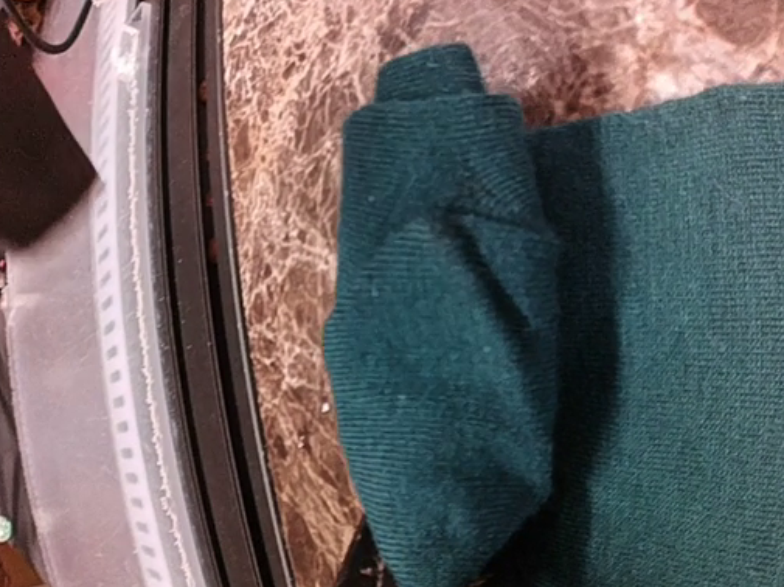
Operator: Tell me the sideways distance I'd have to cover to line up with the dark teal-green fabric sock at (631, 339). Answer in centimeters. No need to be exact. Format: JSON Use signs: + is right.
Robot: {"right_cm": 3}
